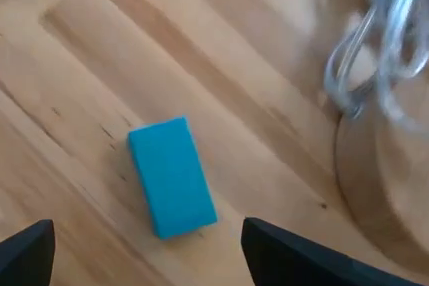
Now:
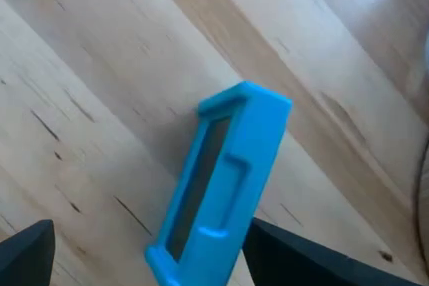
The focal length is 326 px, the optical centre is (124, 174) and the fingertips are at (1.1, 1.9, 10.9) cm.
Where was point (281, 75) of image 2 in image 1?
[240, 96]
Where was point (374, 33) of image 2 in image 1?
[294, 73]
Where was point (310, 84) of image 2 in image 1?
[260, 102]
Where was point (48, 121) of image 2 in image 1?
[105, 127]
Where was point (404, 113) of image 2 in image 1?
[318, 116]
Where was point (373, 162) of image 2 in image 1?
[305, 147]
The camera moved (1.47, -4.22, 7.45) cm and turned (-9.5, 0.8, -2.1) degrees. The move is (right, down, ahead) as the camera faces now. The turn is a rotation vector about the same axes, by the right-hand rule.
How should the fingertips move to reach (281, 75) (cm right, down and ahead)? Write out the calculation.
Same point in image 1: (240, 96)
Lens distortion: small
With the camera's turn undone = (240, 96) rotated by (9.5, -0.8, 2.1) degrees = (245, 41)
Disparity in x = 245 − 281 = -36 px
Pixels from centre = 245 − 124 = 121 px
Depth = (focal length × move right − pixels from centre × move ahead) / disparity = (326 × 1.47 − 121 × 7.45) / (-36) = (479.22 − 901.45) / (-36) = -422.23 / (-36) = 11.7 cm
Right of the camera = (x − centre x) × depth / focal length = (281 − 124) × 11.7 / 326 = 5.6 cm
Down from the camera = (y − centre y) × depth / focal length = (75 − 174) × 11.7 / 326 = -3.6 cm
From the fingertips = (right, down, depth) − fingertips = (5.6, -3.6, 11.7) − (1.1, 1.9, 10.9) = (4.5, -5.5, 0.8) cm
If I closed now, would that point be between the fingertips? no
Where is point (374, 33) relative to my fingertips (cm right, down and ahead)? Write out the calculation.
Same point in image 1: (294, 73)
Lens distortion: small
With the camera's turn undone = (294, 73) rotated by (9.5, -0.8, 2.1) degrees = (304, 18)
Disparity in x = 304 − 374 = -70 px
Pixels from centre = 304 − 124 = 180 px
Depth = (focal length × move right − pixels from centre × move ahead) / disparity = (326 × 1.47 − 180 × 7.45) / (-70) = (479.22 − 1341) / (-70) = -861.78 / (-70) = 12.3 cm
Right of the camera ≈ 9.6 cm
Down from the camera ≈ -5.4 cm
From the fingertips = (right, down, depth) − fingertips = (9.6, -5.4, 12.3) − (1.1, 1.9, 10.9) = (8.5, -7.3, 1.4) cm
If I closed now, would that point be between the fingertips? no
